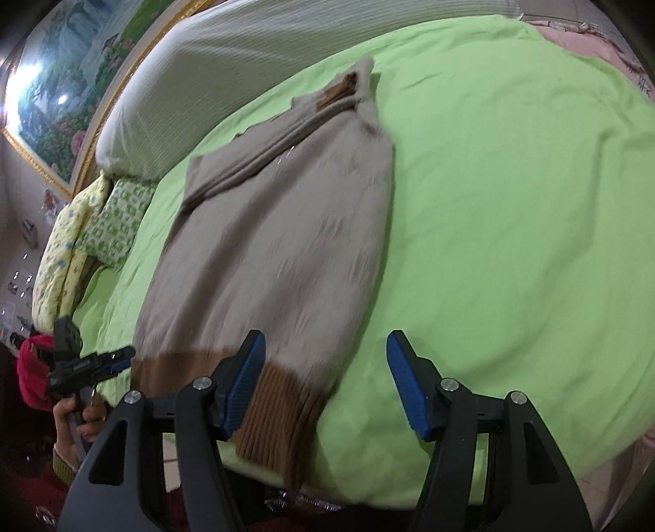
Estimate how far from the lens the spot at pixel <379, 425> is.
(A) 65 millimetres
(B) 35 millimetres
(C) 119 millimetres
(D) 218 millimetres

(C)

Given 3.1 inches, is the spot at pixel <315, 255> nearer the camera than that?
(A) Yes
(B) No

(B)

